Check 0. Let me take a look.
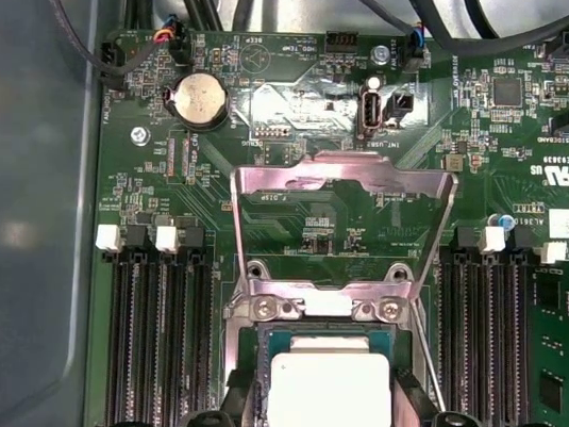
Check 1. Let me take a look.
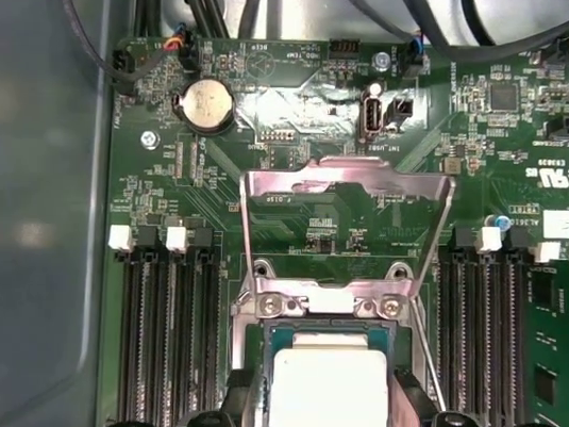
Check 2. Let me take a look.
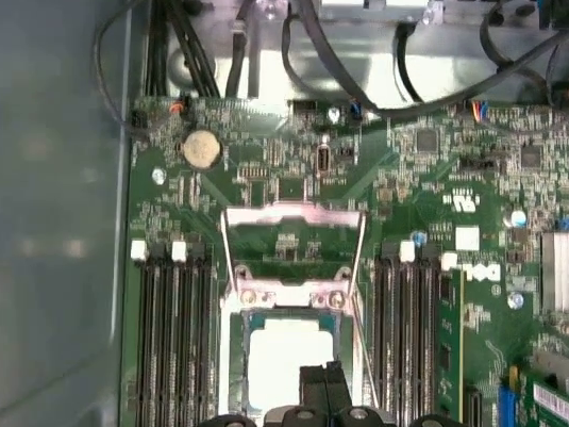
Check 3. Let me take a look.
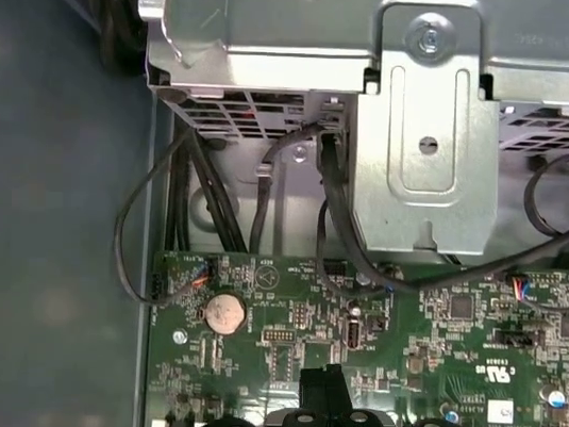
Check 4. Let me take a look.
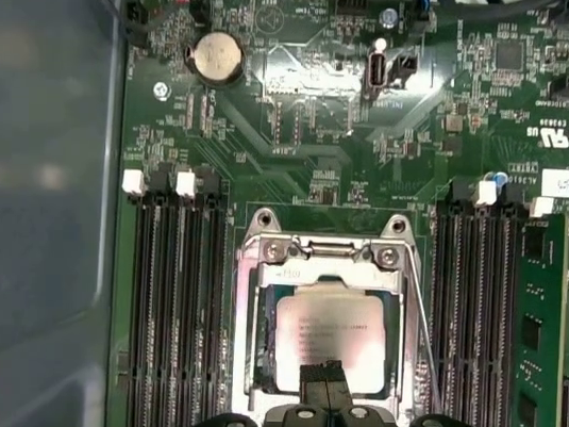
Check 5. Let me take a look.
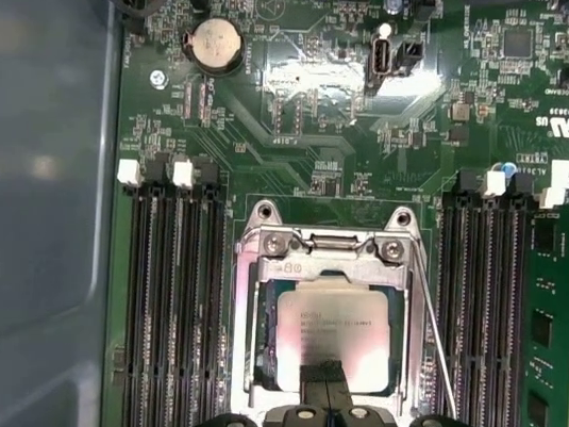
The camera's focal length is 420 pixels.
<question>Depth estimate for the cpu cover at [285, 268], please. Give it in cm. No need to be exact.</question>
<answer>approximately 16 cm</answer>
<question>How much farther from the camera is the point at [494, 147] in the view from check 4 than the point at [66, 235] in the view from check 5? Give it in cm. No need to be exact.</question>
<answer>3 cm</answer>
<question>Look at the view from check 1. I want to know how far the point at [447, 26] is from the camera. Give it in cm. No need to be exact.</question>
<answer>approximately 19 cm</answer>
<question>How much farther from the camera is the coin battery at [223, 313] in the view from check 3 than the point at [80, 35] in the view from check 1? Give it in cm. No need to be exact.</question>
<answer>7 cm</answer>
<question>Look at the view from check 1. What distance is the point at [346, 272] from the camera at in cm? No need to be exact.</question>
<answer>approximately 17 cm</answer>
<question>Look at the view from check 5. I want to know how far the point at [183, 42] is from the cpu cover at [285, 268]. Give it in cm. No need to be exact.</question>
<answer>approximately 10 cm</answer>
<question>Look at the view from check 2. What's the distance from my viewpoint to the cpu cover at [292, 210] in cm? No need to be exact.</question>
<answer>approximately 23 cm</answer>
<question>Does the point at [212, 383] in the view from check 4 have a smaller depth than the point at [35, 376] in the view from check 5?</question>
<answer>nope</answer>
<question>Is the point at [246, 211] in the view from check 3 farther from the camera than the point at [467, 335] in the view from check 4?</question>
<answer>yep</answer>
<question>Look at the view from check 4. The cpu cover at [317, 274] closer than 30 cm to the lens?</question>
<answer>yep</answer>
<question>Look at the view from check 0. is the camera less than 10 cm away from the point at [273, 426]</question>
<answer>nope</answer>
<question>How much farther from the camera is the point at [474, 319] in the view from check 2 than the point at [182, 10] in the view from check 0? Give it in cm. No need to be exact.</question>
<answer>4 cm</answer>
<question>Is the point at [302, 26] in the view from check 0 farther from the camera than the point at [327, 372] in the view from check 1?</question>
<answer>yep</answer>
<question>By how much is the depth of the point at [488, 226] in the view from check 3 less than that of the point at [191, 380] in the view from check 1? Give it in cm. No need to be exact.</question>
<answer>3 cm</answer>
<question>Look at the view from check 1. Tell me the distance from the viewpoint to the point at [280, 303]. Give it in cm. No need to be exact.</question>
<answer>approximately 16 cm</answer>
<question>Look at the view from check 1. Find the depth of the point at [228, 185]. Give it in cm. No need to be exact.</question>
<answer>approximately 17 cm</answer>
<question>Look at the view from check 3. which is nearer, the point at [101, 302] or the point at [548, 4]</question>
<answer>the point at [548, 4]</answer>
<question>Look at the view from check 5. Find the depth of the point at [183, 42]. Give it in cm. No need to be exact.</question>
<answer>approximately 17 cm</answer>
